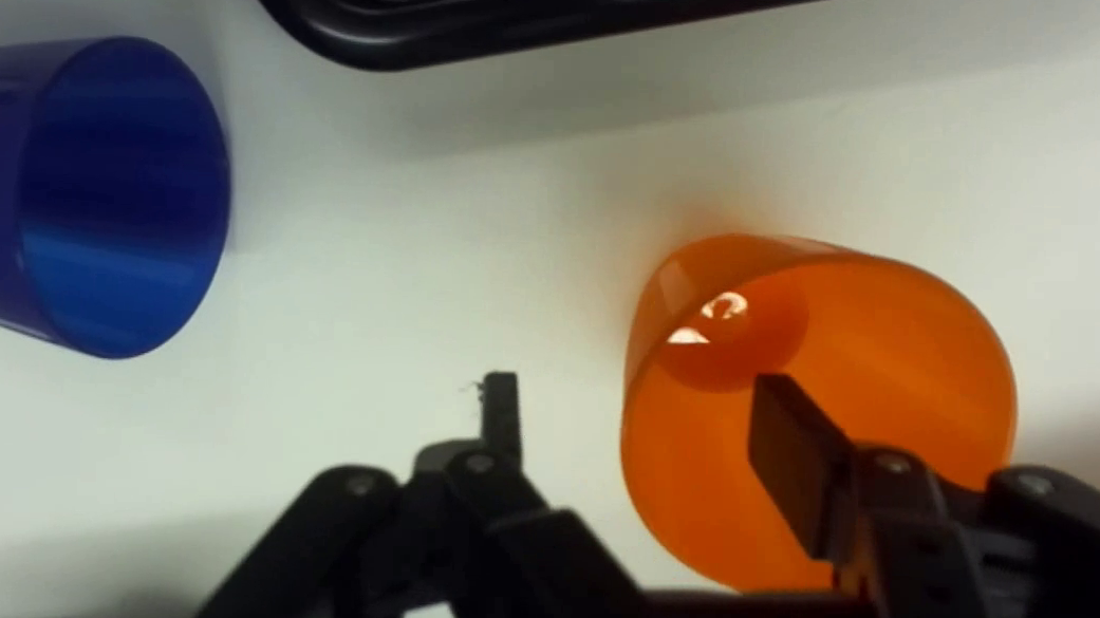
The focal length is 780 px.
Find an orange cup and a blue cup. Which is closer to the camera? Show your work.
Orange cup: pixel (826, 314), depth ≈ 20.5 cm
Blue cup: pixel (18, 163), depth ≈ 15.7 cm
Compare the depths: 15.7 < 20.5
Closer to the camera: blue cup
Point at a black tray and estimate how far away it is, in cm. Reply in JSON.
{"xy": [389, 2], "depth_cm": 19.9}
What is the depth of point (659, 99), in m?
0.21
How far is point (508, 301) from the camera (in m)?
0.23
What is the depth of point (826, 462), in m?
0.13
